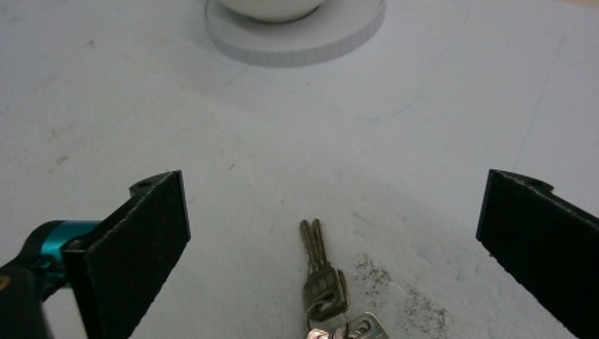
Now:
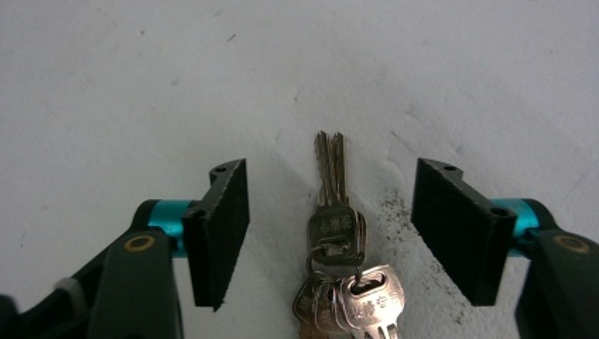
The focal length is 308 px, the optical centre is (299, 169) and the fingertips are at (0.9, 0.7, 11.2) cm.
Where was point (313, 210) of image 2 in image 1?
[305, 279]
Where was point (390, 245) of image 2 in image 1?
[369, 298]
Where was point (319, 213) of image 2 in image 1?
[310, 280]
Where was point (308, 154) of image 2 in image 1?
[296, 239]
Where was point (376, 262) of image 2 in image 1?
[361, 313]
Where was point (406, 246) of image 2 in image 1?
[382, 297]
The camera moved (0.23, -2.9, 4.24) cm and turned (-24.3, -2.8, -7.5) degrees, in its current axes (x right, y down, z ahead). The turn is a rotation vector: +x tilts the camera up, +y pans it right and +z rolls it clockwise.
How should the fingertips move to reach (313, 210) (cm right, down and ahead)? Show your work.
Same point in image 1: (305, 279)
Lens distortion: small
Corrected for the turn = (305, 279) rotated by (24.3, 2.8, 7.5) degrees = (314, 145)
Parallax in y = 145 - 210 = -65 px
Pixels from centre = 145 - 169 = -24 px
Depth = (focal length × move down - pixels from centre × move ahead) / parallax = (308 × (-2.9) - (-24) × 4.24) / (-65) = (-893.2 - (-101.76)) / (-65) = -791.44 / (-65) = 12.2 cm
Right of the camera = (x - centre x) × depth / focal length = (313 - 299) × 12.2 / 308 = 0.6 cm
Down from the camera = (y - centre y) × depth / focal length = (210 - 169) × 12.2 / 308 = 1.6 cm
From the fingertips = (right, down, depth) - fingertips = (0.6, 1.6, 12.2) - (0.9, 0.7, 11.2) = (-0.3, 0.9, 1.0) cm
Between the fingers? maybe
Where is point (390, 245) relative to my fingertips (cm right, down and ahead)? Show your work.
Same point in image 1: (369, 298)
Lens distortion: small
Corrected for the turn = (369, 298) rotated by (24.3, 2.8, 7.5) degrees = (371, 170)
Parallax in y = 170 - 245 = -75 px
Pixels from centre = 170 - 169 = 1 px
Depth = (focal length × move down - pixels from centre × move ahead) / parallax = (308 × (-2.9) - 1 × 4.24) / (-75) = (-893.2 - 4.24) / (-75) = -897.44 / (-75) = 12.0 cm
Right of the camera = (x - centre x) × depth / focal length = (390 - 299) × 12.0 / 308 = 3.5 cm
Down from the camera = (y - centre y) × depth / focal length = (245 - 169) × 12.0 / 308 = 3.0 cm
From the fingertips = (right, down, depth) - fingertips = (3.5, 3.0, 12.0) - (0.9, 0.7, 11.2) = (2.6, 2.3, 0.8) cm
Between the fingers? no
